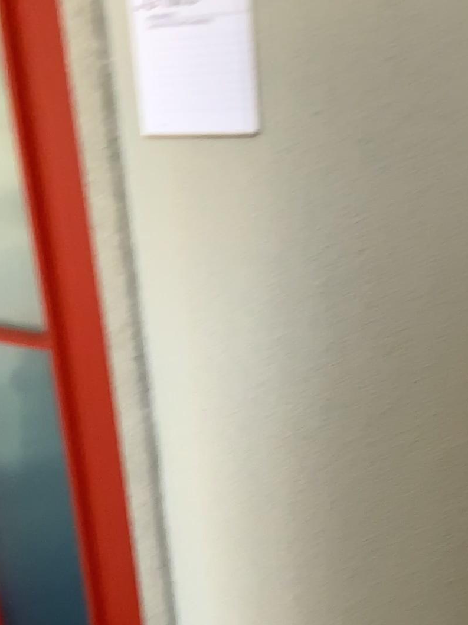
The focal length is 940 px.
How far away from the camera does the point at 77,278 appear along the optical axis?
1726 mm

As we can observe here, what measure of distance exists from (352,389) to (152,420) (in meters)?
0.40

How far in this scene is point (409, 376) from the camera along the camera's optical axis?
1.27m

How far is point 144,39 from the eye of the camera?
1411 mm

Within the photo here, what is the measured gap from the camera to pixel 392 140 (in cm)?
121

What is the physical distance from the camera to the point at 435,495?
1291 mm

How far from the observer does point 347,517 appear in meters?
1.40

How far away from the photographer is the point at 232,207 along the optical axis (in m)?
1.39

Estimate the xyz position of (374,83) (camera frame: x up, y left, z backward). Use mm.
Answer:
(285, -176, -1207)

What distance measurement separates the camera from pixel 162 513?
163cm

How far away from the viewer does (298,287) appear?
1352 millimetres

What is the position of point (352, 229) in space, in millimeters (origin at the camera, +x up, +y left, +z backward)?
(110, -159, -1275)

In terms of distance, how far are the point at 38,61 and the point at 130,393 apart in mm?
576

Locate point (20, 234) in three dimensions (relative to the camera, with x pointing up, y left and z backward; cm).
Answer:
(27, 74, -332)
